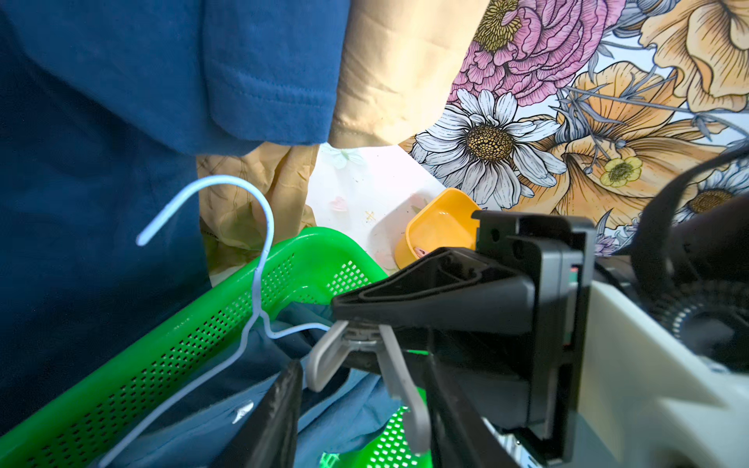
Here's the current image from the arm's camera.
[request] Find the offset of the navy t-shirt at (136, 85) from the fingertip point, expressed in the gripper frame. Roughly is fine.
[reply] Left: 86 mm; up: 88 mm; forward: 48 mm
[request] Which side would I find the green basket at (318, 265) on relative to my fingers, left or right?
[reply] Left
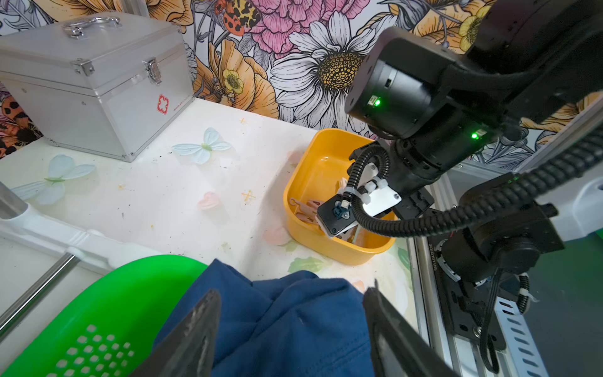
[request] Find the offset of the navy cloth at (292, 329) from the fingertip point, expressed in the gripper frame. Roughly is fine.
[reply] Left: 2 mm; down: 48 mm; forward: 17 mm
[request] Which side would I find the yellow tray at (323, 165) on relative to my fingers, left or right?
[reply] Right
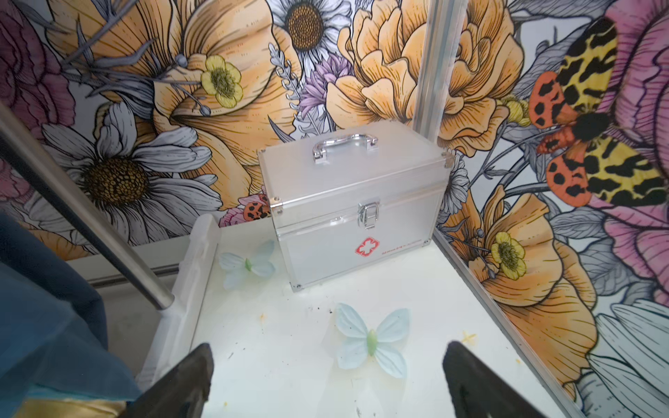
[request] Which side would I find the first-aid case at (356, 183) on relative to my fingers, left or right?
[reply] Right
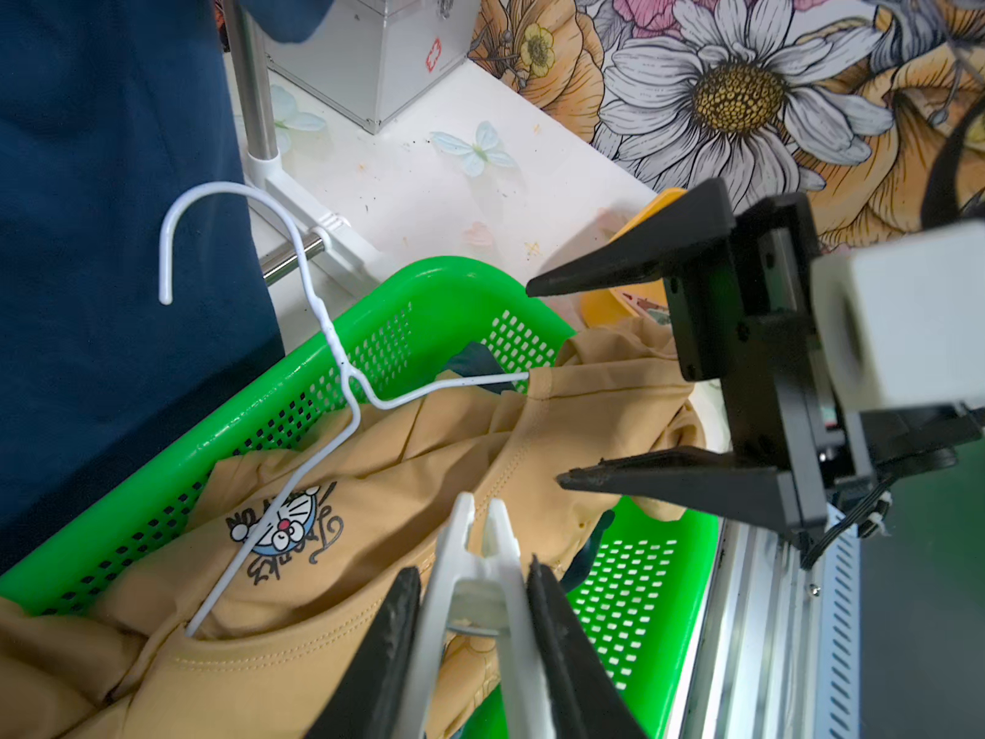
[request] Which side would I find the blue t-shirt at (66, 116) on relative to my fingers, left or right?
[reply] Left
